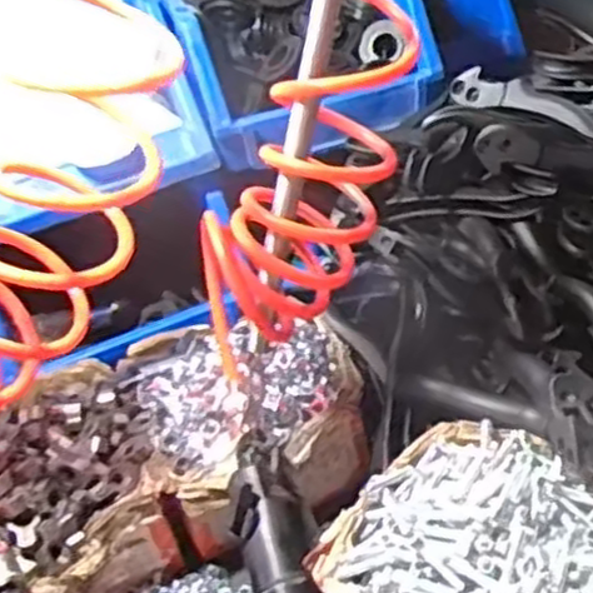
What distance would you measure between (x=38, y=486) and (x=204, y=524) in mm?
104

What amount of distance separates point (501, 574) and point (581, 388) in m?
0.152

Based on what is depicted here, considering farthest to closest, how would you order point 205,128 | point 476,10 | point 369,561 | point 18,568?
point 476,10 > point 205,128 > point 18,568 > point 369,561

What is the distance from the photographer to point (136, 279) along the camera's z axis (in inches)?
28.63

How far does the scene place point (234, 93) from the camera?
0.729 meters

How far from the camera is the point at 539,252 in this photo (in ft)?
2.004

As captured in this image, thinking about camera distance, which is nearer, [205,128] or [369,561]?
[369,561]

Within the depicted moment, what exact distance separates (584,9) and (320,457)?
91.5 cm

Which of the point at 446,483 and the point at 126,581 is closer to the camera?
the point at 446,483

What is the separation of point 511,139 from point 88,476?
362mm

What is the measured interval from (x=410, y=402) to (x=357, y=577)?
0.432ft

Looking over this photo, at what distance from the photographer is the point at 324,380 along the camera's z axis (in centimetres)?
61.5

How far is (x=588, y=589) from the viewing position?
1.426 ft

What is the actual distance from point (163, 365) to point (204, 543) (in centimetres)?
12.9

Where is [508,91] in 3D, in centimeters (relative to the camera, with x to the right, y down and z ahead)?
(15.9, -15.3, 61.1)

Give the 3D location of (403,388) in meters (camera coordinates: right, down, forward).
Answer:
(0.074, 0.061, 0.576)

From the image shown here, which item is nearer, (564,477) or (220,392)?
(564,477)

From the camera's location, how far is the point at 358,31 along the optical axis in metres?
0.726

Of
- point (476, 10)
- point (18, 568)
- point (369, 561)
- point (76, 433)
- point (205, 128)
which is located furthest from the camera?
point (476, 10)

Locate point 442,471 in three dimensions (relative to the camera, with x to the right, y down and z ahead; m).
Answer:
(0.089, 0.105, 0.516)

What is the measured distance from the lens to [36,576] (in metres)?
0.549

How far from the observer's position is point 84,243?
0.673 m

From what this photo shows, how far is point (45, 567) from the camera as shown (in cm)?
55.1
